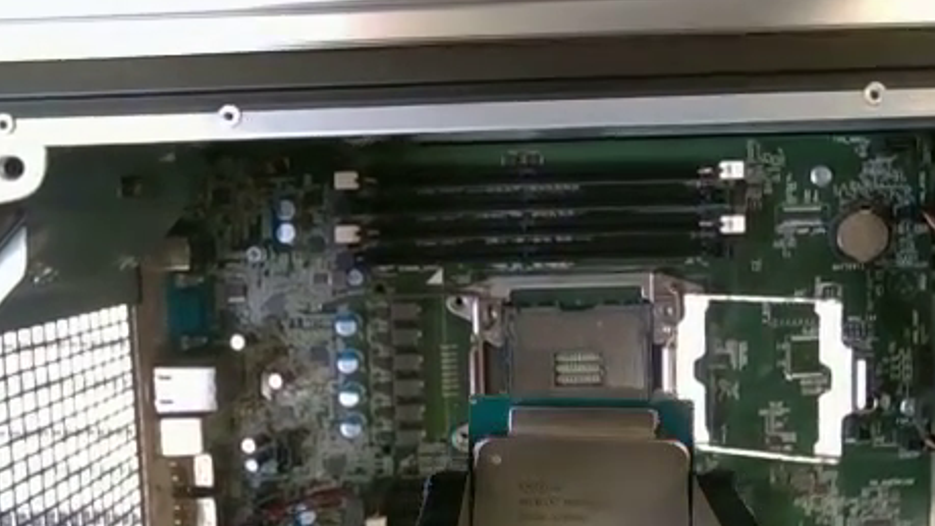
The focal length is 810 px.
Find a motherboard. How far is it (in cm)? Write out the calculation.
Position in the image: (369, 288)
Opposite edges: (219, 368), (928, 362)
Size in pixels = sqrt((928 - 219)^2 + (368 - 362)^2) = 709 px
Actual size: about 28.3 cm
Depth = focal length * actual size / size in pixels = 810 * 28.3 / 709 = 32.3 cm
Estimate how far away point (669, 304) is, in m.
0.32
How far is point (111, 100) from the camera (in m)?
0.17
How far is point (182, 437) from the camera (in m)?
0.30
